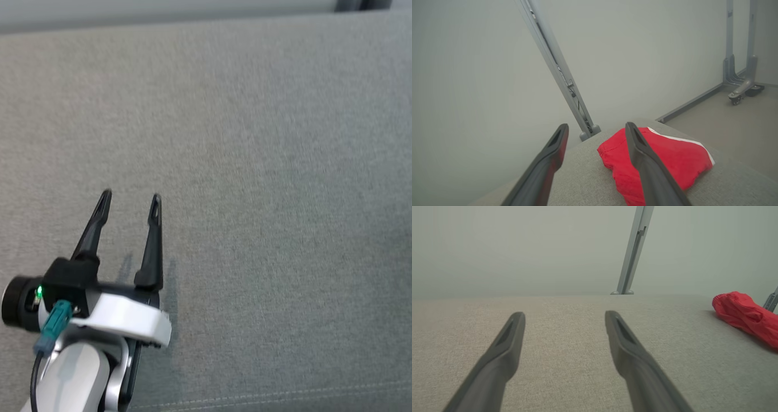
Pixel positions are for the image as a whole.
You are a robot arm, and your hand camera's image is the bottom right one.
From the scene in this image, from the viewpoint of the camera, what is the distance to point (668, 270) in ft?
3.00

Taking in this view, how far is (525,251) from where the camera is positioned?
64.1 cm

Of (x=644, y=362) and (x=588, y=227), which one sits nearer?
(x=644, y=362)

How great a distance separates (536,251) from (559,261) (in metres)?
0.09

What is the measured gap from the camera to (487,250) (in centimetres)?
59.2

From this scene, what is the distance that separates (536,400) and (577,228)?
590 mm

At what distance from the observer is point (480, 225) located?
550 mm

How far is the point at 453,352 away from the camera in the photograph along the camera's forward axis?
0.24m

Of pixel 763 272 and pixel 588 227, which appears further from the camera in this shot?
pixel 763 272

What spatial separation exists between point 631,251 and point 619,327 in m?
0.75

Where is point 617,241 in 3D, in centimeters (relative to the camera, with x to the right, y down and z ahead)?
(8.0, -24.9, 74.8)

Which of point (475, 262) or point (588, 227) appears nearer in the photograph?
point (475, 262)

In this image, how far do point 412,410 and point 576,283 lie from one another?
64.3cm

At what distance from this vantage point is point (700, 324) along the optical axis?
1.408ft

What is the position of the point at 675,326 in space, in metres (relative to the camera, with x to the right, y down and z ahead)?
(0.149, 0.032, 0.400)

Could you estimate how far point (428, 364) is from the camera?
0.697 feet

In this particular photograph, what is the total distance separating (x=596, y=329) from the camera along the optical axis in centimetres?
34.0
